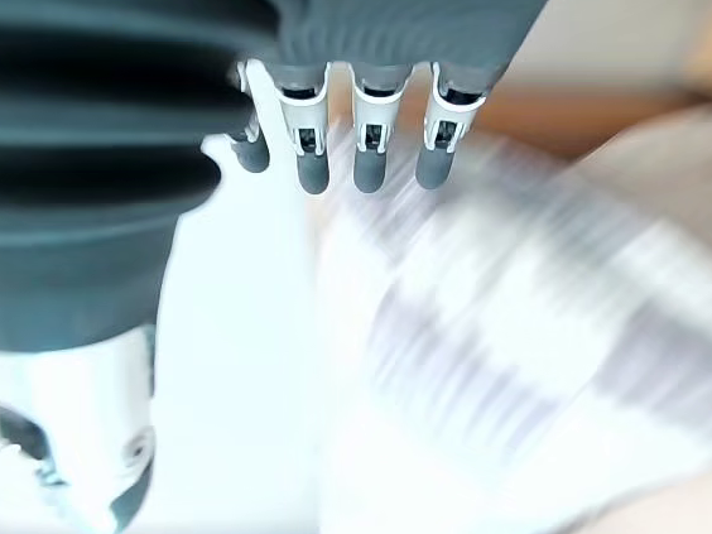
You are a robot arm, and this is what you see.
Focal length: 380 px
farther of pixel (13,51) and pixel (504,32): pixel (504,32)
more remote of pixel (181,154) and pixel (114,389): pixel (114,389)
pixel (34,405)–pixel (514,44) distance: 13 centimeters
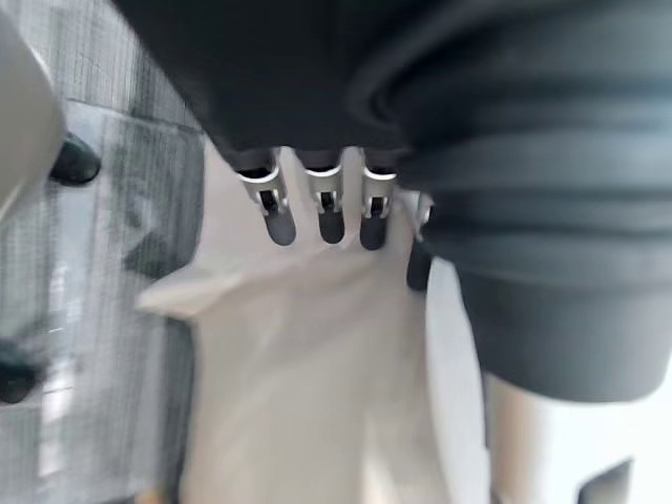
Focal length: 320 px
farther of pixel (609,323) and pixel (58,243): pixel (58,243)
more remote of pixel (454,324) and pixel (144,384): pixel (144,384)
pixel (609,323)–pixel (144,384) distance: 66 centimeters
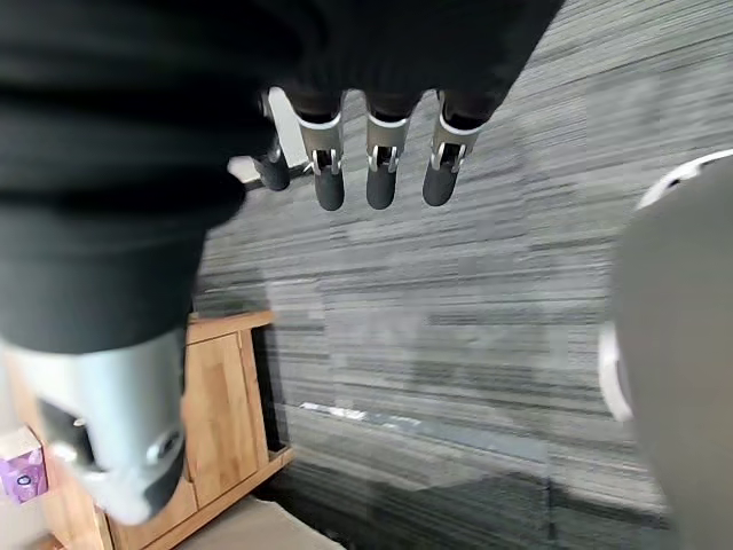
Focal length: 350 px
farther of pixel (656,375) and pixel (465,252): pixel (465,252)
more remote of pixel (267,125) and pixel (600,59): pixel (600,59)
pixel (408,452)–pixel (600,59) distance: 77 centimeters
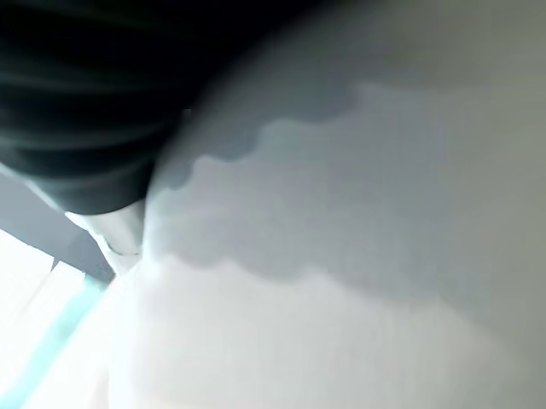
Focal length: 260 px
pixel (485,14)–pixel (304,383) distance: 17 centimeters
